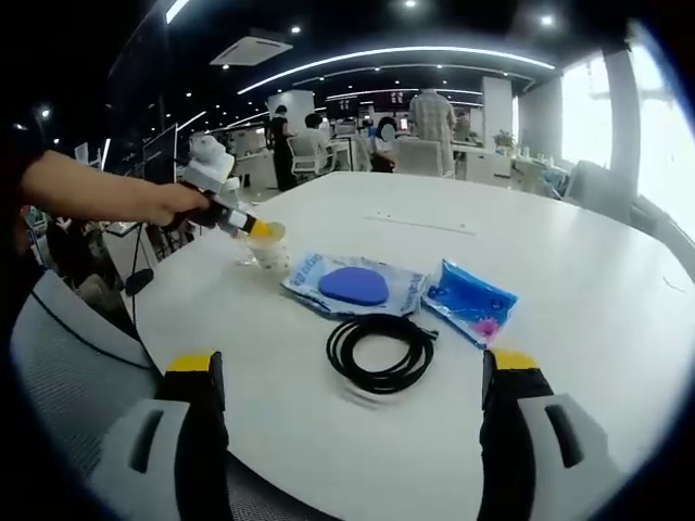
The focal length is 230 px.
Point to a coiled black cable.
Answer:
(408, 363)

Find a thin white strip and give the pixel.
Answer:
[417,223]

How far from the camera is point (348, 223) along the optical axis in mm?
588

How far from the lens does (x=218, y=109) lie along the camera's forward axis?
14.262ft

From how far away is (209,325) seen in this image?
299 mm

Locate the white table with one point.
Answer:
(566, 270)

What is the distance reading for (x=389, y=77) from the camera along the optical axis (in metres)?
4.234

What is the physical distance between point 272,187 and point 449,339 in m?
4.655

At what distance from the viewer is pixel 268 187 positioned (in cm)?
435.7

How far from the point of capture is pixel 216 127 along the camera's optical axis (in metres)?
4.579

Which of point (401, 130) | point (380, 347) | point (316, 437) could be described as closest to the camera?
point (316, 437)

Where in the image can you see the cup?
(266, 232)

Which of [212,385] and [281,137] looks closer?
[212,385]

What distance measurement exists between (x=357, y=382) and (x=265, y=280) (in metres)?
0.259

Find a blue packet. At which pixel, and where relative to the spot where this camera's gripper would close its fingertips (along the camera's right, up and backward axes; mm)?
[469, 302], offset (152, -8, -154)

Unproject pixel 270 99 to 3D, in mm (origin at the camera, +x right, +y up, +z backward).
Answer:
(-2057, 4037, -4628)

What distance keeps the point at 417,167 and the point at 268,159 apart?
3187mm

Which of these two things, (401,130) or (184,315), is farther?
(401,130)

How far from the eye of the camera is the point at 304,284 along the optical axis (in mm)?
363

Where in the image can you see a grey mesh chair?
(65, 358)

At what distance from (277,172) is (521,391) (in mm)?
4065

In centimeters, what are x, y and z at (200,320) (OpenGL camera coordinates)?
(-24.6, -10.6, -30.6)

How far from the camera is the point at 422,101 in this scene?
6.845ft
